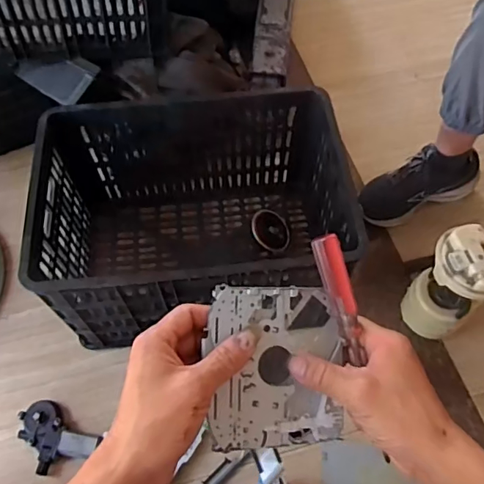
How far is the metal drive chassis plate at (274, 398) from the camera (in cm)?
39.3
